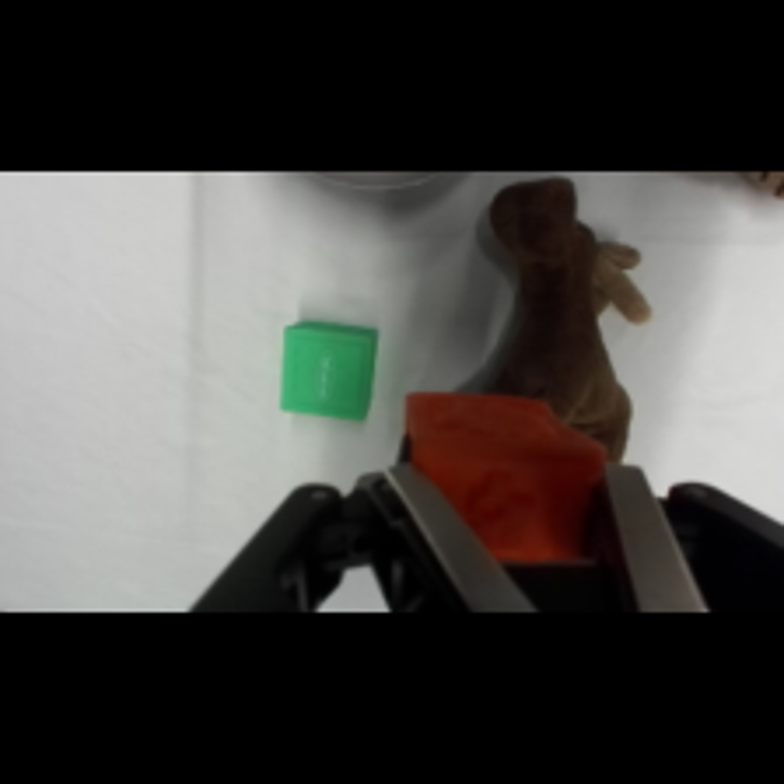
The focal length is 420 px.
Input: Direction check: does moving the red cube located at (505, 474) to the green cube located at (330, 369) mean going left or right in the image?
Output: left
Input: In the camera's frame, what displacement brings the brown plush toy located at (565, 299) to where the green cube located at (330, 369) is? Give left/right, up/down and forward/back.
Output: left: 0.140 m / down: 0.041 m / forward: 0.012 m
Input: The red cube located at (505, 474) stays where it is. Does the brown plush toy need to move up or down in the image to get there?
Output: down
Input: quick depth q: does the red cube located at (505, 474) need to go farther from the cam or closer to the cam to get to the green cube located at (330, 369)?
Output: farther
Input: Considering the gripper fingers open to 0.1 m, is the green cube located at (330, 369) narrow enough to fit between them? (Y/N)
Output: Y
